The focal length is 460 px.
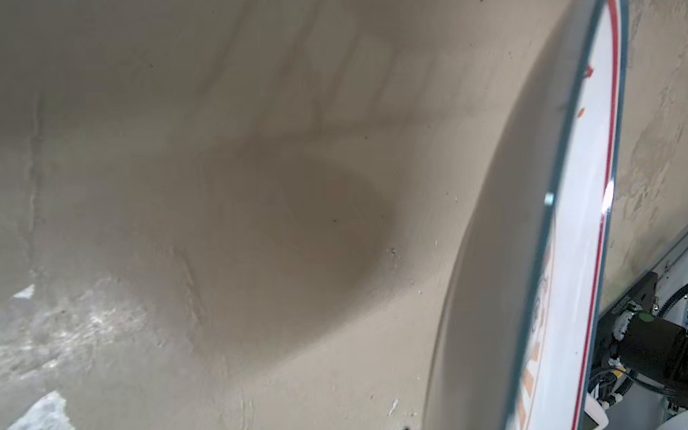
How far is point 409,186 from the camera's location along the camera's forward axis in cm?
22.9

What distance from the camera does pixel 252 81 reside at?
17.3cm

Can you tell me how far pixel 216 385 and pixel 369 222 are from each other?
0.088m

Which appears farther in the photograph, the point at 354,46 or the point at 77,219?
the point at 354,46

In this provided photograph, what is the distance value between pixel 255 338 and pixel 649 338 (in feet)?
1.396

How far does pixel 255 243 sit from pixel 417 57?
10.6 cm

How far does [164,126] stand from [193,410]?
0.103 metres

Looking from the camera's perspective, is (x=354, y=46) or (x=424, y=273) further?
(x=424, y=273)

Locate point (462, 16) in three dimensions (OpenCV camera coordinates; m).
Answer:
(0.061, -0.094, 0.223)

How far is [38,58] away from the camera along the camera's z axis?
0.461 feet

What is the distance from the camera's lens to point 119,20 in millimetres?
148

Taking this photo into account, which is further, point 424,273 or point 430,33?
point 424,273

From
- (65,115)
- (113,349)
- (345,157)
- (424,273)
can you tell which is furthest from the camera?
(424,273)

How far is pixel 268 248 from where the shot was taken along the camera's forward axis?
193 millimetres

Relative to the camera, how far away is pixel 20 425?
0.164 m

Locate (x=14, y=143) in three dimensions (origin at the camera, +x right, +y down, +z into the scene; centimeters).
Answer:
(-8.6, -1.8, 14.3)

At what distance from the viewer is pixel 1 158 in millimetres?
143

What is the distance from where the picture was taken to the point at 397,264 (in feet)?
0.780

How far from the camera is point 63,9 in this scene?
0.140 metres

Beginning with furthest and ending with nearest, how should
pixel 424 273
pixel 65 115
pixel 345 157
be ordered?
1. pixel 424 273
2. pixel 345 157
3. pixel 65 115

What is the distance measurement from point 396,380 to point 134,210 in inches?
6.50

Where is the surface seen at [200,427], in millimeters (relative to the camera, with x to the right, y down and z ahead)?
(-54, 79, 199)

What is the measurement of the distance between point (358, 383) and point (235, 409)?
66mm
